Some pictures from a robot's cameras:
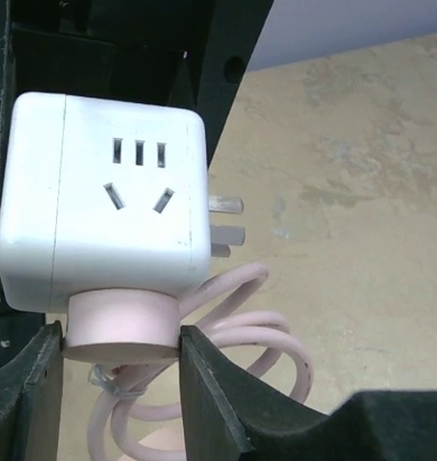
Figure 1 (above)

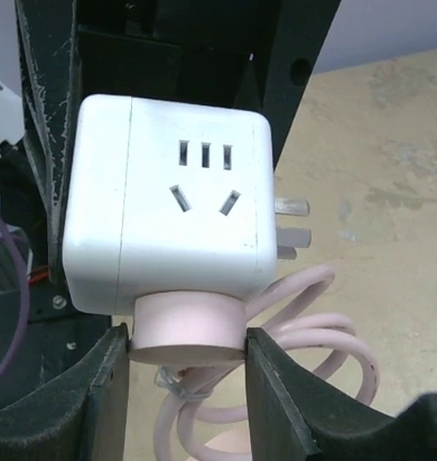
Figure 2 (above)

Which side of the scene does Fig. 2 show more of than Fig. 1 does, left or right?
left

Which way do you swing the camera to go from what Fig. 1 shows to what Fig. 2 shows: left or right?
left

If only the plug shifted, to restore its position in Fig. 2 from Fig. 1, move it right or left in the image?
right

